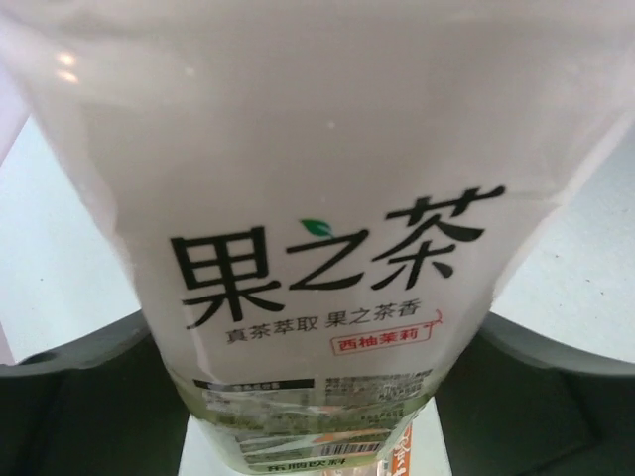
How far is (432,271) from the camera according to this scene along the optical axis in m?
0.067

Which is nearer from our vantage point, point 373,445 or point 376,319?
point 376,319

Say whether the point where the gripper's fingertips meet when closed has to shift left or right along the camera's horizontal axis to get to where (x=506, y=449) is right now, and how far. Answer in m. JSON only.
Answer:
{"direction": "right", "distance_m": 0.040}

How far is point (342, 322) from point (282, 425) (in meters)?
0.042

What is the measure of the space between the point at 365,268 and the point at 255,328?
0.024 meters

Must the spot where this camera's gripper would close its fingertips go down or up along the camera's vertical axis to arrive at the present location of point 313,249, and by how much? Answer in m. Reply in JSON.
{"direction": "up", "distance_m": 0.016}

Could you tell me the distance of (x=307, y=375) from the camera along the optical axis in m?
0.084

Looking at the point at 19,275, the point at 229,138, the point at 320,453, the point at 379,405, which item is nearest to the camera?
the point at 229,138

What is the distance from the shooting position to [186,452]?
398 mm

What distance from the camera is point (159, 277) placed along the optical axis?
0.061 meters

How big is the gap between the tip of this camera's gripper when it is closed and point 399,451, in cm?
17.0

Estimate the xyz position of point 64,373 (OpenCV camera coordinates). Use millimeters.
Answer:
(-42, 22, 63)

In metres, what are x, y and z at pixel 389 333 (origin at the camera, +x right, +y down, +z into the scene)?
(0.014, 0.018, 0.077)

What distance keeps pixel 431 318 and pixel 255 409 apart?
0.153 ft

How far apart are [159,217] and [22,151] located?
26.36 inches

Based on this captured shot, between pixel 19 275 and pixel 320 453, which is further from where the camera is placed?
pixel 19 275

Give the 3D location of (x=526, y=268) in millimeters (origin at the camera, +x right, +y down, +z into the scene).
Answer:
(137, 18, 257)

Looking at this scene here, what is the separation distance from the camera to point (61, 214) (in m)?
0.514

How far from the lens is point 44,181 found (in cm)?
53.5

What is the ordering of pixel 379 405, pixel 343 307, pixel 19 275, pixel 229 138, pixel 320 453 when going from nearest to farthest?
pixel 229 138 < pixel 343 307 < pixel 379 405 < pixel 320 453 < pixel 19 275

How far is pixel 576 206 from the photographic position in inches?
9.62

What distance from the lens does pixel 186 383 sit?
0.277 ft

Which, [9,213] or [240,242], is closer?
[240,242]

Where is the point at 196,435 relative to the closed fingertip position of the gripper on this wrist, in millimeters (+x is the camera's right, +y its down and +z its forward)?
(-125, 181, 243)

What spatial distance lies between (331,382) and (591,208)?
0.766ft

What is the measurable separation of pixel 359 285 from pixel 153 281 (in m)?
0.034

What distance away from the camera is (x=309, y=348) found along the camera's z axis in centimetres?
7.8
